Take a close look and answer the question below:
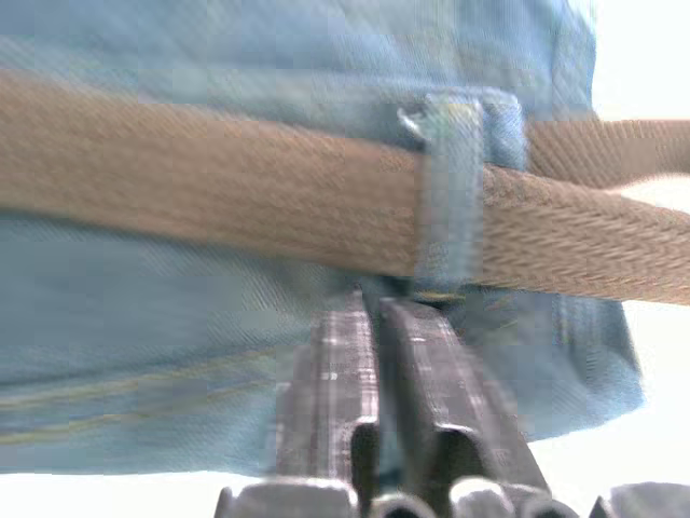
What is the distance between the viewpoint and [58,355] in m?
0.103

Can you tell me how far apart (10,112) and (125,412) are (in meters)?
0.074

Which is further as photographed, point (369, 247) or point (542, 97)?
point (542, 97)

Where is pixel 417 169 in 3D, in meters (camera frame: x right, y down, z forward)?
(0.015, -0.018, 0.092)

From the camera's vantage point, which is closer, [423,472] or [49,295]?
[423,472]

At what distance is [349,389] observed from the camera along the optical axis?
0.063 meters

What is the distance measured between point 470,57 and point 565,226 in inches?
2.43

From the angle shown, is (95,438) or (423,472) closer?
(423,472)

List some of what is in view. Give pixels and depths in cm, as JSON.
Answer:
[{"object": "belt", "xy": [215, 172], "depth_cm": 9.7}]

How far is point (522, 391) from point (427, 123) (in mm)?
69

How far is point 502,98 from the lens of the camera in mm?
112

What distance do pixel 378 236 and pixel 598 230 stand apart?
0.176 ft

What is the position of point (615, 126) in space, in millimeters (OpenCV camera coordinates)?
(81, -38, 126)

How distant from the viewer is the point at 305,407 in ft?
0.200

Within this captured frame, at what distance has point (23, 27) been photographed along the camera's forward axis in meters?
0.105

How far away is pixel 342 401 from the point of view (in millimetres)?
62

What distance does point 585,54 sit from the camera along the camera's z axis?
142mm

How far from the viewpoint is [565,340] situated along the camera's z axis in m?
0.110
